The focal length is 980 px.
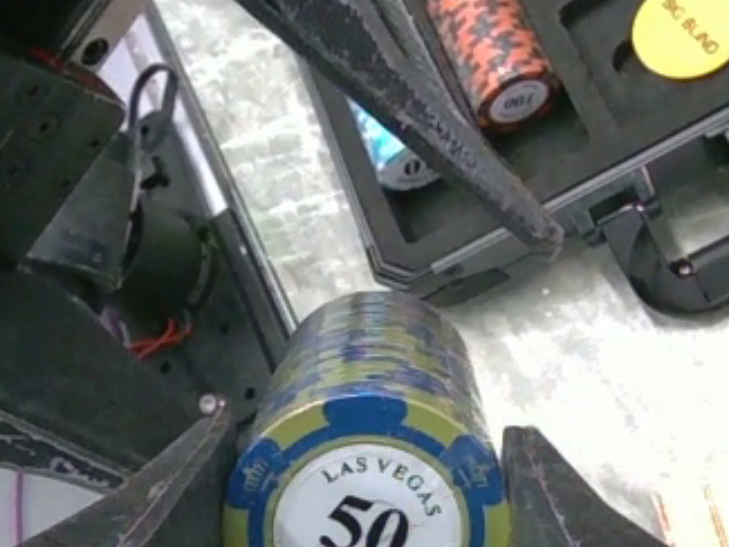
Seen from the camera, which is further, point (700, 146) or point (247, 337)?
point (247, 337)

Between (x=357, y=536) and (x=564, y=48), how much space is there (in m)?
0.330

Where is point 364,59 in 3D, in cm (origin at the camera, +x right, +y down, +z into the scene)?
(0.0, -2.9, 13.4)

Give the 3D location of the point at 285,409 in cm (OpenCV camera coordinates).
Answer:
(-1.1, 1.9, 13.3)

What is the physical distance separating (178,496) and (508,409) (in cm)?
34.6

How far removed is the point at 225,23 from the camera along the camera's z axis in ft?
1.935

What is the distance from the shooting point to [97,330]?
0.186 metres

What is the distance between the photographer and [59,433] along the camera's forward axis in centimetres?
14.9

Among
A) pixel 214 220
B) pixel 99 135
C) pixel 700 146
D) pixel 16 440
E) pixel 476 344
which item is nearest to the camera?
pixel 16 440

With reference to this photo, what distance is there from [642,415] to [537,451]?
1.008 ft

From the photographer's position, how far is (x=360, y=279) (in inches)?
19.55

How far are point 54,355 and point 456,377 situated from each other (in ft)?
0.224

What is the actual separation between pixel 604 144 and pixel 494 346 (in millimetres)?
109

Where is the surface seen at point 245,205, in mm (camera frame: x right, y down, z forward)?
(-65, -37, 544)

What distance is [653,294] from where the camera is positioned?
406 millimetres

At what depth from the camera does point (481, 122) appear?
43.0 cm

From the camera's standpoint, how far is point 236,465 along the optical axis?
0.432ft

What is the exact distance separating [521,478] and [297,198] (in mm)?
421

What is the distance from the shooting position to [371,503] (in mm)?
132

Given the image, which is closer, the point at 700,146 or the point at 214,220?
the point at 700,146

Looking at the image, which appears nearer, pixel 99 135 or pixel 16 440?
pixel 16 440

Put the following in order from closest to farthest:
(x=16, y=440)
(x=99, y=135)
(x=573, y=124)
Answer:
(x=16, y=440) < (x=99, y=135) < (x=573, y=124)

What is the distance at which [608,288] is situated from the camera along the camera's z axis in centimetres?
43.7
